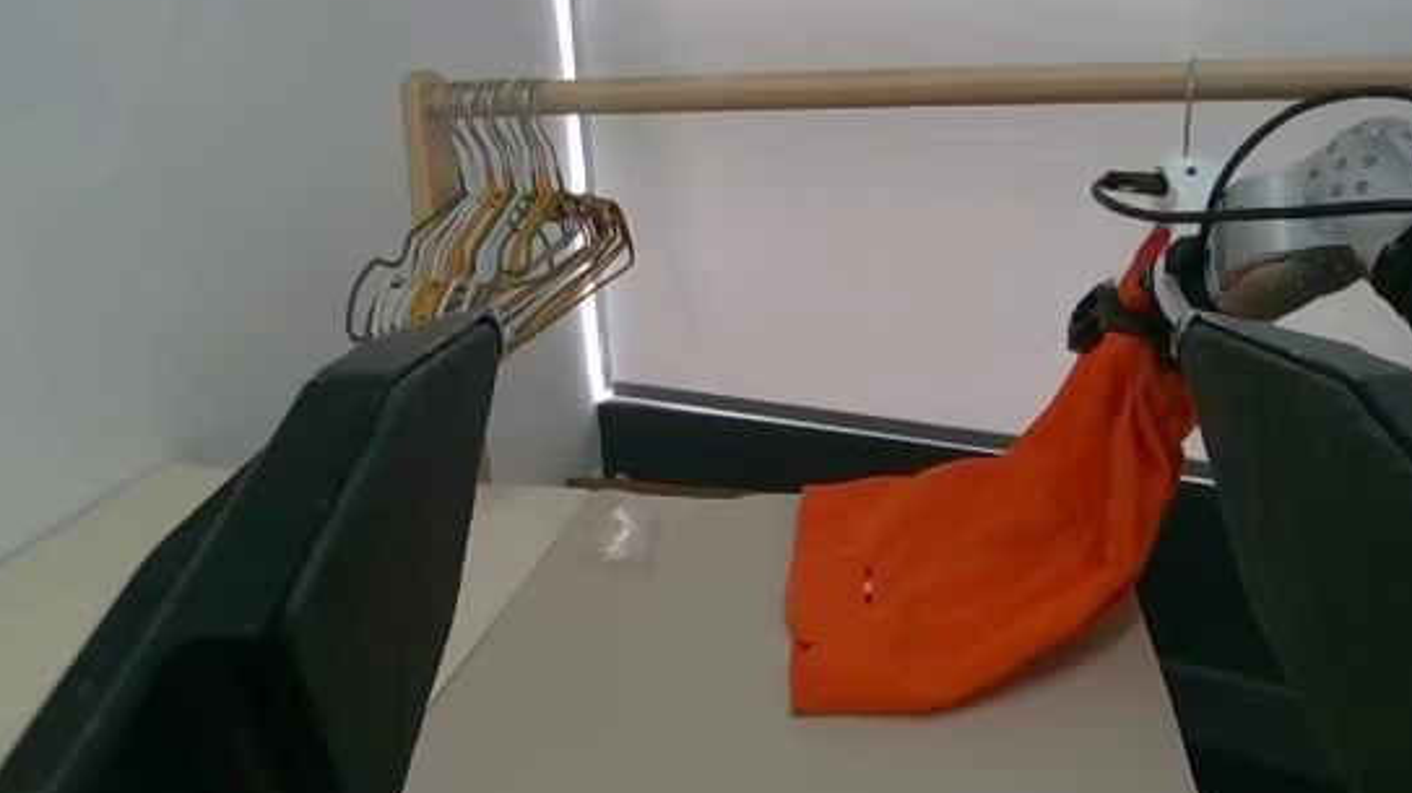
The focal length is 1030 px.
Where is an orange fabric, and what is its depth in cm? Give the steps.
Position in the image: (937, 578)
Edges: (790, 644), (1180, 446)
Span in the image = √((1180 - 790)² + (644 - 446)²) = 437 px
True span ≈ 24.8 cm
Distance from the camera = focal length × true span / span in the image = 1030 × 24.8 / 437 = 58.5 cm
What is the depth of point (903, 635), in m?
0.576
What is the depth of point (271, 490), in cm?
6.8
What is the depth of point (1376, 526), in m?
0.073
